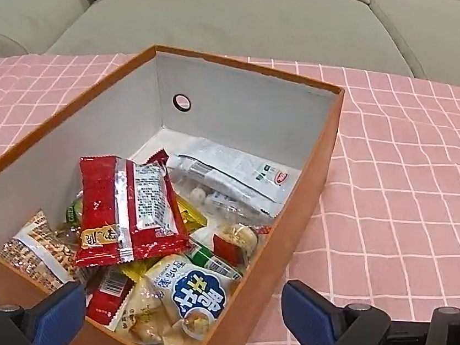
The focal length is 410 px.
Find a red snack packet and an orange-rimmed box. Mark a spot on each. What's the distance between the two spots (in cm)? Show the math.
Red snack packet: pixel (133, 218), depth ≈ 31.2 cm
Orange-rimmed box: pixel (167, 96), depth ≈ 46.7 cm
Gap in the image plane ≈ 13.1 cm
Depth gap = 46.7 − 31.2 = 15.5 cm
Distance = √(gap in the image plane² + depth gap²) = √(13.1² + 15.5²) = 20.3 cm
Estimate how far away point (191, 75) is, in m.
0.43
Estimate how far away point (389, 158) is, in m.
0.45
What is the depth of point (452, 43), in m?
0.71
